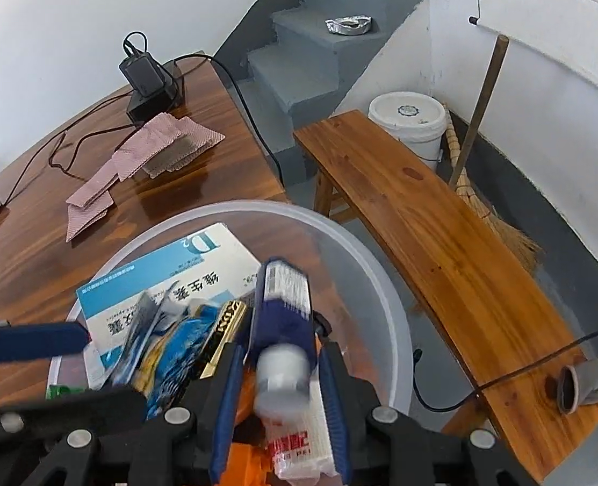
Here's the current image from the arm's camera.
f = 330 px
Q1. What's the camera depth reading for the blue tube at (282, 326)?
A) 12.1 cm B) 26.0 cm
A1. A)

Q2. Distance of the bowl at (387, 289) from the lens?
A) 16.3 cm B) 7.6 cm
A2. A)

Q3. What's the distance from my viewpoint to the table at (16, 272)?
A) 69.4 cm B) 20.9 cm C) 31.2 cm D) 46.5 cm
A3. C)

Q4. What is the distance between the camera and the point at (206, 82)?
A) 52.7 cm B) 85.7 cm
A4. A)

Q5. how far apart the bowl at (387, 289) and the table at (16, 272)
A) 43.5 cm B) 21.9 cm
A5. A)

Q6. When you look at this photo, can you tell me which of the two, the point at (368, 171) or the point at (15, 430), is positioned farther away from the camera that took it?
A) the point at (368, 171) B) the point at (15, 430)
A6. A)

